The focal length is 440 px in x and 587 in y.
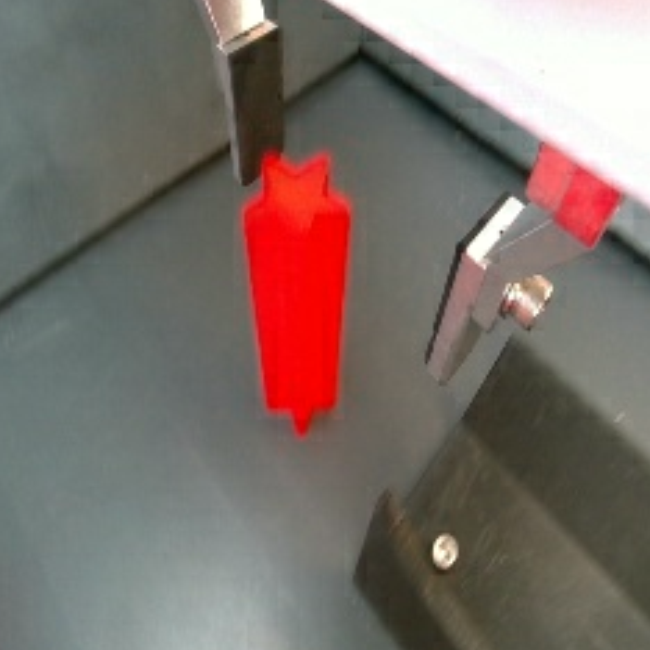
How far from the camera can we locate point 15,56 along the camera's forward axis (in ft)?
0.759

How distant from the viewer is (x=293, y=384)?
7.40 inches

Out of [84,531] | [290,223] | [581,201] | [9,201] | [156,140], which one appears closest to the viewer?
[581,201]

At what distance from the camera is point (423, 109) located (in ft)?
1.101

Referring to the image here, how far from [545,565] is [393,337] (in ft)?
0.352

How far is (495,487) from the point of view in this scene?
199 mm

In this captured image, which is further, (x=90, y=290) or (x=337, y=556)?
(x=90, y=290)

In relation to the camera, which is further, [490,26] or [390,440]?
[390,440]

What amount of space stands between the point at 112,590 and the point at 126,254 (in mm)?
146

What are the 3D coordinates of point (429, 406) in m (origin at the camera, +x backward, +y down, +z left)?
(-0.223, 0.031, -0.053)

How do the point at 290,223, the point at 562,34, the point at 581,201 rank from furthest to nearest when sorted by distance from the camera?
1. the point at 290,223
2. the point at 581,201
3. the point at 562,34

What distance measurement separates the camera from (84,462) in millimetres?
203

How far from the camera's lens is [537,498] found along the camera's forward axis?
196 millimetres

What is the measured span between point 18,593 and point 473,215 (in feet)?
0.941

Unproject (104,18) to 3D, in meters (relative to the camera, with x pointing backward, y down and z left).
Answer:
(-0.253, -0.136, 0.130)

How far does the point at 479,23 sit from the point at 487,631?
0.168 m

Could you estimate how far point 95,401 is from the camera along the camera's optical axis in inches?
8.56

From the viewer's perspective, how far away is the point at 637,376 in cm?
23.6

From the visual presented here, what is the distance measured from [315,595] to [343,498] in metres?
0.034

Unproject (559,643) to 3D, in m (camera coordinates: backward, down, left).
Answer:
(-0.171, 0.094, -0.093)

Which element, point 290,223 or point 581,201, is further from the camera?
point 290,223

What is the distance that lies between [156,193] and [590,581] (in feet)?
0.918

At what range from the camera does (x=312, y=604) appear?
18.1 cm
